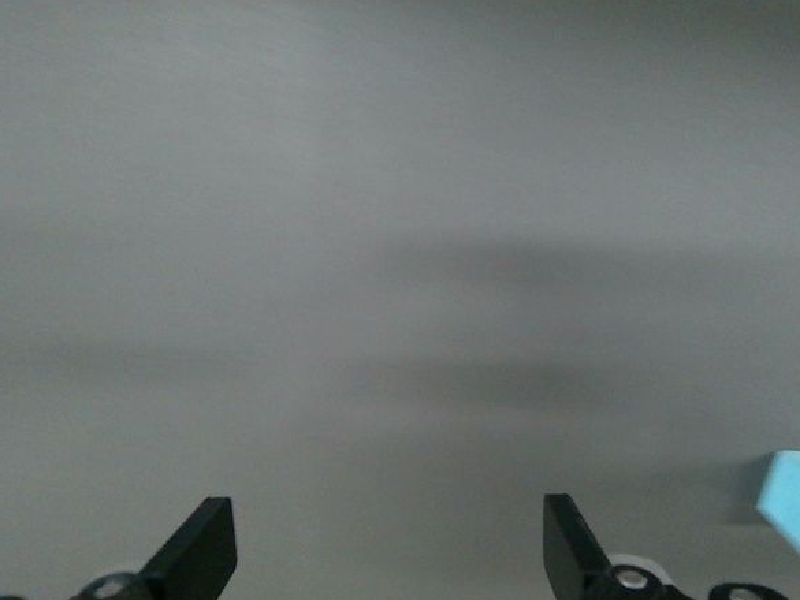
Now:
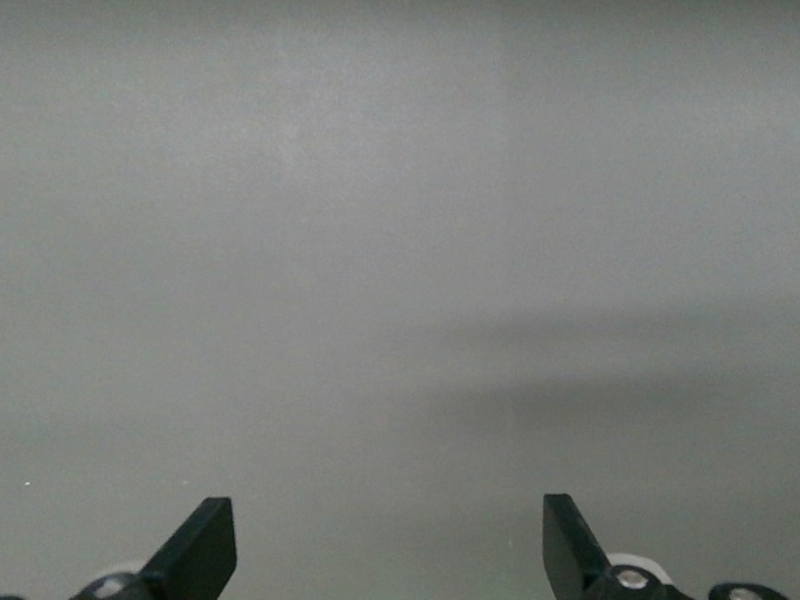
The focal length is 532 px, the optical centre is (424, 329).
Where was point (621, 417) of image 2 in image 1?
[448, 545]
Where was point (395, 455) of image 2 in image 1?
hidden
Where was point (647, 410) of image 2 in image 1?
[481, 540]
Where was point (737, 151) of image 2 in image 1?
[630, 232]
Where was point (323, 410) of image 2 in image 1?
[53, 503]
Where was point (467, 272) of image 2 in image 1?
[248, 350]
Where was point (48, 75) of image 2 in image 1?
out of view
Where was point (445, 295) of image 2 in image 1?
[218, 377]
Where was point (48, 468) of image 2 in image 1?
out of view
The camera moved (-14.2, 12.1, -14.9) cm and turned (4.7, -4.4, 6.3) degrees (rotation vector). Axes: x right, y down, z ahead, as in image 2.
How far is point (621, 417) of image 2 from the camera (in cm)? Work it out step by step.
In image 1: (448, 545)
Lens distortion: small
Without the rotation = (448, 545) rotated by (-4.7, 4.4, -6.3) degrees = (518, 593)
Parallax in y = 593 - 417 = 176 px
Pixels from centre = 593 - 329 = 264 px
Depth = (focal length * move down - pixels from centre * move ahead) / parallax = (532 * 12.1 - 264 * (-14.9)) / 176 = (6437.2 - (-3933.6)) / 176 = 10370.8 / 176 = 58.9 cm
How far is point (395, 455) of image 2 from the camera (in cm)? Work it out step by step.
In image 1: hidden, so can't triangulate
Estimated depth: about 60.2 cm
